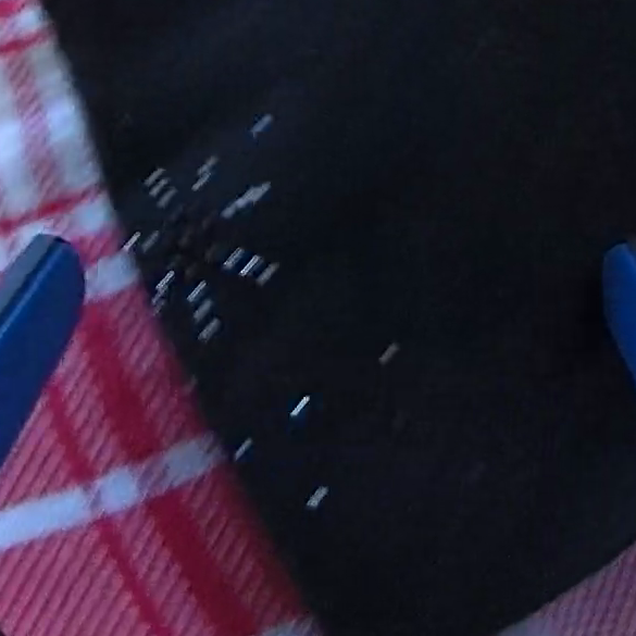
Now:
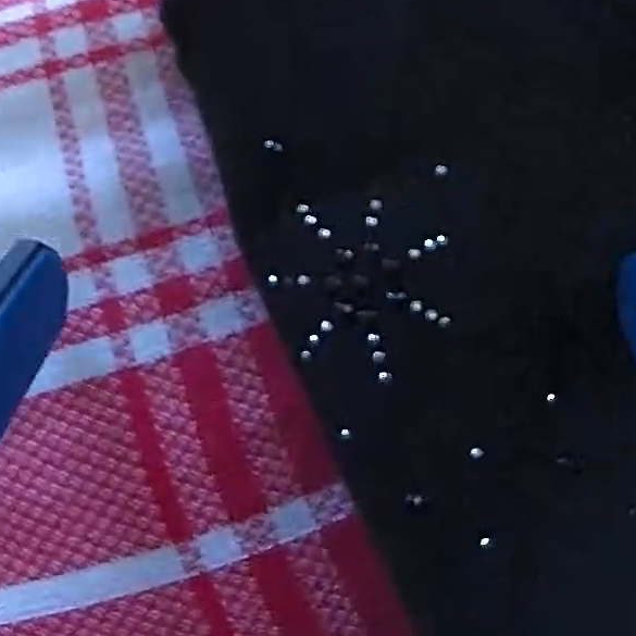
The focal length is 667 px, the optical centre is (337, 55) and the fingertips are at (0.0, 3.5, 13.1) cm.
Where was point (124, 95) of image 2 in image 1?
[29, 81]
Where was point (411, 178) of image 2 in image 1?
[243, 135]
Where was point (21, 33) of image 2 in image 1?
out of view
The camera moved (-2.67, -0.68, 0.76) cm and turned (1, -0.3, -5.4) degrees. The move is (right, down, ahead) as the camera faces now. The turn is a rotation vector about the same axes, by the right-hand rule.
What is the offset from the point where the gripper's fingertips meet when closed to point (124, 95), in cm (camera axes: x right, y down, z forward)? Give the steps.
Same point in image 1: (29, 81)
Lens distortion: too large to triangulate
Depth ≈ 14.1 cm
Right of the camera ≈ -4.7 cm
Down from the camera ≈ 0.9 cm
Offset = (right, down, depth) - fingertips = (-4.7, 0.9, 14.1) - (0.0, 3.5, 13.1) = (-4.7, -2.6, 1.0) cm
Between the fingers? no
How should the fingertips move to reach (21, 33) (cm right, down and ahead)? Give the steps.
Same point in image 1: out of view, so can't triangulate
Depth ≈ 14.7 cm
Right of the camera ≈ -7.6 cm
Down from the camera ≈ -0.5 cm
Offset = (right, down, depth) - fingertips = (-7.6, -0.5, 14.7) - (0.0, 3.5, 13.1) = (-7.6, -4.0, 1.6) cm
Between the fingers? no
